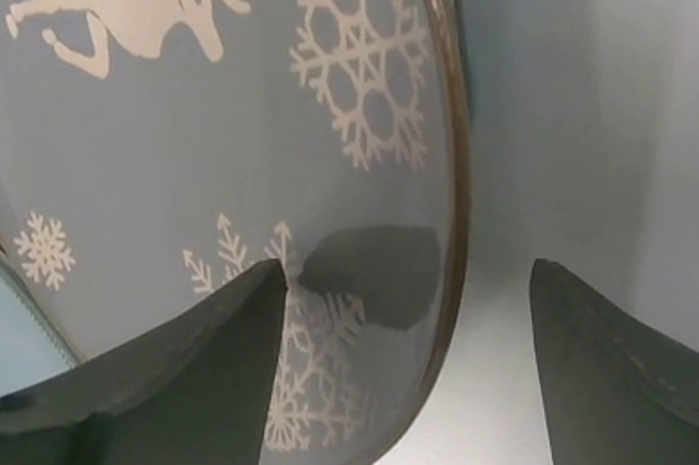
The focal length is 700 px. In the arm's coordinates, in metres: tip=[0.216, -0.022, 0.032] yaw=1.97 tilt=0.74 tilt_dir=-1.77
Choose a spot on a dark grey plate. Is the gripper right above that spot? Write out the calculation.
Dark grey plate: pixel (182, 29)
Going straight down, the gripper lands at: (403, 278)
Offset right in the image: about -0.056 m
Offset up in the image: about 0.045 m
Image right, in the arm's axes = (cos(yaw), sin(yaw)) = (cos(1.97), sin(1.97)) = (-0.389, 0.921)
Image up, in the arm's axes = (-sin(yaw), cos(yaw)) = (-0.921, -0.389)
Move = offset right * image right + offset up * image up = -0.056 * (-0.389, 0.921) + 0.045 * (-0.921, -0.389) = (-0.020, -0.069) m
Goal = tip + move = (0.216, -0.022) + (-0.020, -0.069) = (0.196, -0.091) m
Distance to move = sqrt((-0.020)^2 + (-0.069)^2) = 0.072 m
Lined up (within 0.02 m)? 0.072 >= 0.02, so no
